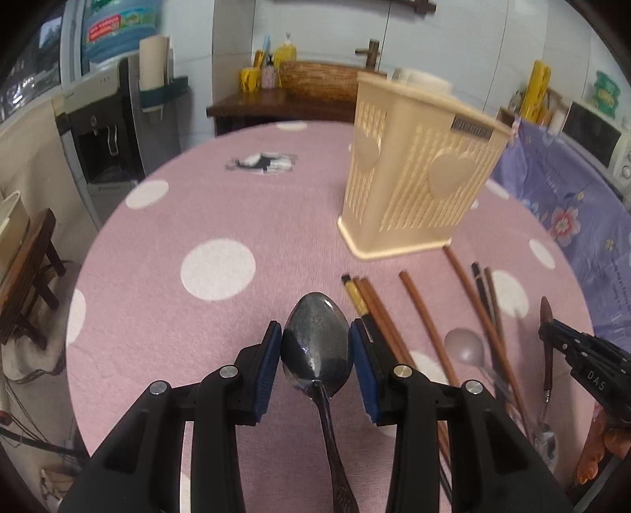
Operator: How much farther from the camera is the surface at x=234, y=224 than the surface at x=456, y=364? Measure in cm.
Robot: 7.9
Operator: Depth of the surface at x=428, y=146 from the viewer? Measure in cm.
Robot: 14.3
Operator: How far away does the surface at x=501, y=398 sit from the point where this was shot? Measure in cm.
Robot: 13.9
Operator: Depth estimate for the surface at x=194, y=271, please. Measure in cm.
Robot: 20.1
Operator: How far is the surface at x=320, y=155 from me, looking through this camera? Measure in cm.
Robot: 37.2
Operator: In three-dimensional space, how far apart are the surface at x=428, y=146 and the surface at x=194, y=271? Measure in cm.
Robot: 21.8
Operator: Work out how far the surface at x=320, y=155 is from the surface at x=456, y=364. Measure in cm.
Robot: 35.3
